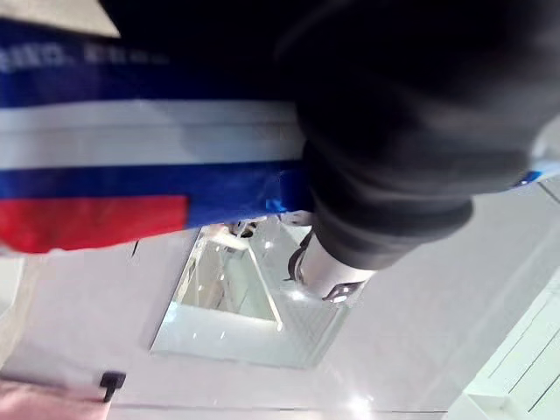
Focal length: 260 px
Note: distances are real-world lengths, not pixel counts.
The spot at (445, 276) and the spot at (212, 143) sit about 1224 mm from each other.
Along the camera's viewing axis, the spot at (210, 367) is 889 mm out.
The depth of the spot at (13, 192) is 112 mm.
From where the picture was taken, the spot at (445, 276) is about 1096 mm away.
